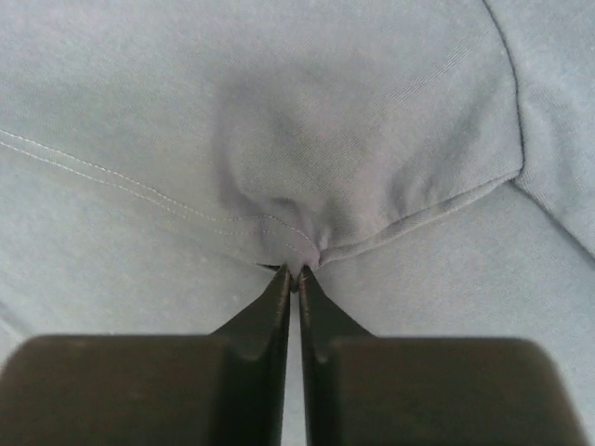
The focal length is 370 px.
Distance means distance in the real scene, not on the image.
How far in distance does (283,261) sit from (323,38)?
8.7 centimetres

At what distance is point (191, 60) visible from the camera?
141 millimetres

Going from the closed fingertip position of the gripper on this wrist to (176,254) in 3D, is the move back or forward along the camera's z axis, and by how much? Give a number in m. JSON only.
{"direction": "forward", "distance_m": 0.020}

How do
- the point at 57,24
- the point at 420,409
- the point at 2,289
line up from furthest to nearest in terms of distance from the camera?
the point at 2,289
the point at 57,24
the point at 420,409

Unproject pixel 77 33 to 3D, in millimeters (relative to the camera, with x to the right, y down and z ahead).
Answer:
(-91, -80, 150)

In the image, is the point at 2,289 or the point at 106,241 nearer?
the point at 106,241

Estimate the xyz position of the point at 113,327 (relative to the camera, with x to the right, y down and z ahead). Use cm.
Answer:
(-9.7, 5.3, 19.2)

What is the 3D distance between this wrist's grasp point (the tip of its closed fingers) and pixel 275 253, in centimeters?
1.4

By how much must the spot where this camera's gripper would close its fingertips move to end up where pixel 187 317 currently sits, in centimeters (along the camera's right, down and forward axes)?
(-5.2, 2.5, 2.8)

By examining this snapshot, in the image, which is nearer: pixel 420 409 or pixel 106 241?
pixel 420 409

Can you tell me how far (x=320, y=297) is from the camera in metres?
0.11

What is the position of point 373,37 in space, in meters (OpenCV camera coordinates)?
(0.025, -0.063, 0.120)

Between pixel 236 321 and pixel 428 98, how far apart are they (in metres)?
0.09

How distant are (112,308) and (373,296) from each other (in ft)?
0.44

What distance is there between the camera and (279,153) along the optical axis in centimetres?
14.4

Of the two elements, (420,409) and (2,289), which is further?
(2,289)

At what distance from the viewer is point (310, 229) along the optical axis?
149 millimetres

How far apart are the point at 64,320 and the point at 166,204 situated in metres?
0.10

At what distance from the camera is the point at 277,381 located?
2.95 inches

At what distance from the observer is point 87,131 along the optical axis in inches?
6.35

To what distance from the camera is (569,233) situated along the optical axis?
12.4 centimetres

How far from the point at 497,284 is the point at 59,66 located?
199 millimetres

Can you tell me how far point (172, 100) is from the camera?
149 mm

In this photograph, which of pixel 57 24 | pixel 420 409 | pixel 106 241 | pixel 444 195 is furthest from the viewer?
pixel 106 241

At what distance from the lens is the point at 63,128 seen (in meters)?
0.16

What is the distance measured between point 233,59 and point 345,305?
0.11 metres

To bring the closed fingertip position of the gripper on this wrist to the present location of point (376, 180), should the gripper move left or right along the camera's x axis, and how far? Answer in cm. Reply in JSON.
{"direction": "right", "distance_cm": 3.0}
